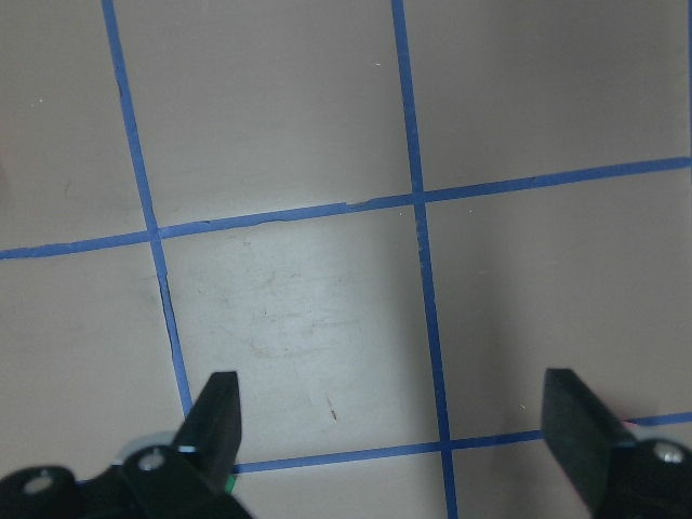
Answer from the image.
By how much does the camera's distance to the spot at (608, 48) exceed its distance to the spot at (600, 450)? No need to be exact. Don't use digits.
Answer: Three hundred five millimetres.
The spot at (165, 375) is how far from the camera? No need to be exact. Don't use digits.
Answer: Four hundred seventy-four millimetres.
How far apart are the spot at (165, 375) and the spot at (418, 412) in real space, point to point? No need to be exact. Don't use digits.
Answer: Two hundred forty millimetres.
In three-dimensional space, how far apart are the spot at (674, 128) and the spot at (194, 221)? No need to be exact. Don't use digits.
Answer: Four hundred nineteen millimetres.
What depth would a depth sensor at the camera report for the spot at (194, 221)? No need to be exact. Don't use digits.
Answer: Four hundred forty-eight millimetres.
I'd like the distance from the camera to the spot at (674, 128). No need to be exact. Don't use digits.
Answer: Four hundred twenty-five millimetres.
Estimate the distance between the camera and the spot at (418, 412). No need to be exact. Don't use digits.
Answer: Four hundred seventy-five millimetres.
